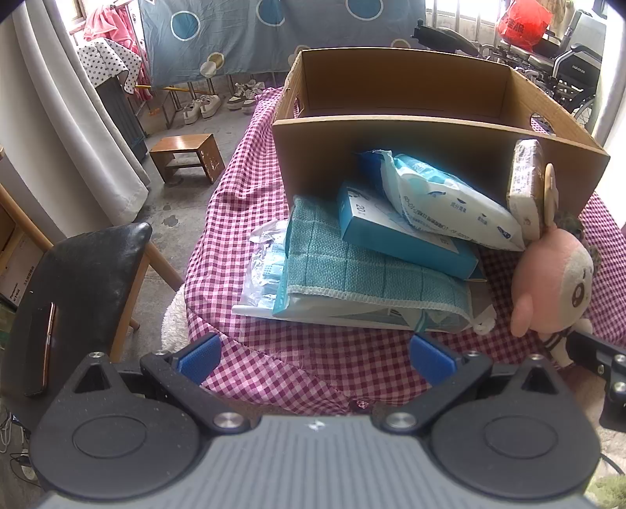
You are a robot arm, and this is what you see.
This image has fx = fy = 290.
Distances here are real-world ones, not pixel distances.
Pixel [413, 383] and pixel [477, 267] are four inches apart.
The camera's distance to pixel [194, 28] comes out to fifty inches.
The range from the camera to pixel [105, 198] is thirty-five inches.
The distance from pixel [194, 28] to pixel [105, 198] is fifty-one inches.
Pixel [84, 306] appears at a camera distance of fourteen inches.
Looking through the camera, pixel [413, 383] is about nine inches away.
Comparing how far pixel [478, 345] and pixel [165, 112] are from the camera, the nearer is pixel [478, 345].
